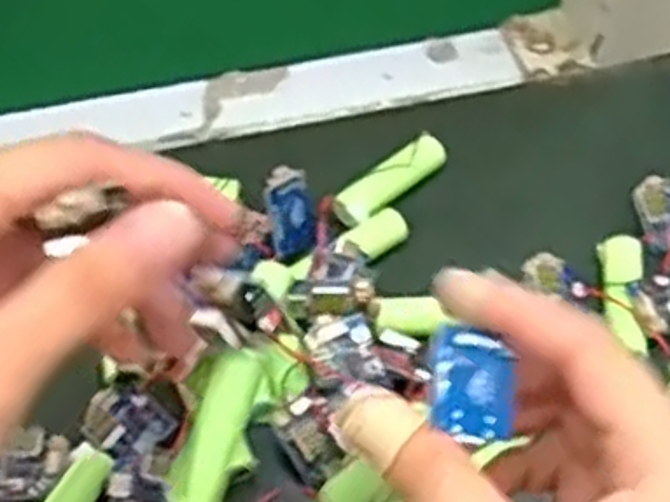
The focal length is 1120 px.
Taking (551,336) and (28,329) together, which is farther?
(551,336)

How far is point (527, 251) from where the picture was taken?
432 mm

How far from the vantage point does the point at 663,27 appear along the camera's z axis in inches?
18.93

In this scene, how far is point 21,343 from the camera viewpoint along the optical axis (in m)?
0.251

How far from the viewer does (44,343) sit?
25.4 cm

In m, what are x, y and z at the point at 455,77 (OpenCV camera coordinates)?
(0.053, -0.076, 0.492)

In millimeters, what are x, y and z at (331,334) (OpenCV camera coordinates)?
(-1, 29, 384)

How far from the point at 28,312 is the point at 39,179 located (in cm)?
3.2

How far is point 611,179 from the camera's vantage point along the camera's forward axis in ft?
1.484

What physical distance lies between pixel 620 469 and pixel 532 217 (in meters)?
0.190

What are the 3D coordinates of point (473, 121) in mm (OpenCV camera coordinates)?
(59, -55, 480)

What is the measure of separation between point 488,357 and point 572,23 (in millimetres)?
251

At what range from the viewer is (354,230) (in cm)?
42.8

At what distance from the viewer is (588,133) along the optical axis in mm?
471

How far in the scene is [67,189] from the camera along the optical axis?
268 millimetres

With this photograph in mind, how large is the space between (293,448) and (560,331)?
12.8cm

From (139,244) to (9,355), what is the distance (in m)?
0.040

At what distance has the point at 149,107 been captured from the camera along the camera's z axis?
1.575ft

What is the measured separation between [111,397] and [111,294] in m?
0.141
